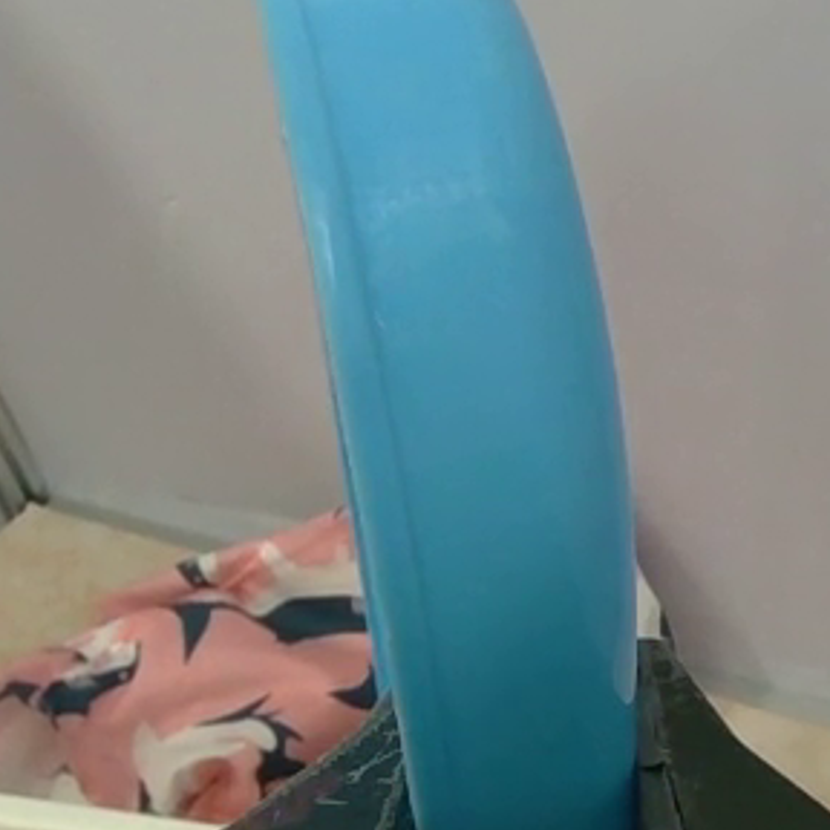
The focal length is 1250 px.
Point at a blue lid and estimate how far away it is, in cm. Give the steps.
Position in the image: (425, 139)
Edges: (340, 438), (614, 387)
Size in the image = √((614 - 340)² + (438 - 387)²) = 279 px
Physical size ≈ 2.0 cm
Depth = focal length × physical size / size in the image = 1250 × 2.0 / 279 = 9.0 cm
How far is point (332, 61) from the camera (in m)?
0.09
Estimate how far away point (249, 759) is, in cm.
62.5
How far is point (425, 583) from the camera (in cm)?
8.7
